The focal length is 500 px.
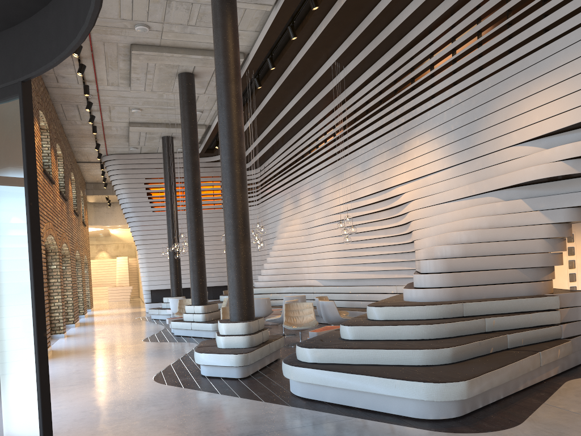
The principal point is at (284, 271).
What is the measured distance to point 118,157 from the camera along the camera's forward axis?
1899 centimetres

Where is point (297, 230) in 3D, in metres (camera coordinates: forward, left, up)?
(14.75, -0.36, 1.22)

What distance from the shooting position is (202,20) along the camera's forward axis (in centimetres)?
935

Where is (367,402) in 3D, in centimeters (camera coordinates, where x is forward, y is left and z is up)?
(486, -80, -127)

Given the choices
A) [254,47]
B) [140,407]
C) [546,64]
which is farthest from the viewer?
[254,47]

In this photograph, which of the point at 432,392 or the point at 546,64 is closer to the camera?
the point at 432,392

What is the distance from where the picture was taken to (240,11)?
9106 mm

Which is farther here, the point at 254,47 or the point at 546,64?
the point at 254,47

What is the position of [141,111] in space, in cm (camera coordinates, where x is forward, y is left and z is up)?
(1428, 409, 458)

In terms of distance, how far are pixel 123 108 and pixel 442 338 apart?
1173 centimetres

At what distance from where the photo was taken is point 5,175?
8.67 ft

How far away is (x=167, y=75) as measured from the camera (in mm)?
11488

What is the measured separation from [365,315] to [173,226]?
36.3 feet

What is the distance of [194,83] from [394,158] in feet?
16.7

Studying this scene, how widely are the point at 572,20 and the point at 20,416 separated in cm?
661

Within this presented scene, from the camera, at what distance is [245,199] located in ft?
23.8

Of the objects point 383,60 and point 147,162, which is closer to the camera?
point 383,60

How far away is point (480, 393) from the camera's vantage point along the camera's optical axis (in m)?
4.72

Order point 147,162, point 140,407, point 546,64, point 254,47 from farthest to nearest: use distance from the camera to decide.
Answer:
point 147,162 → point 254,47 → point 546,64 → point 140,407

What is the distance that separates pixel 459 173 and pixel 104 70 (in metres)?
8.26

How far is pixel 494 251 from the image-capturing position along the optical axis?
6.45 metres

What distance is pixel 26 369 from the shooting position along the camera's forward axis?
2.62 m

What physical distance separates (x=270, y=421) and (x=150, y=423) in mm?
1181
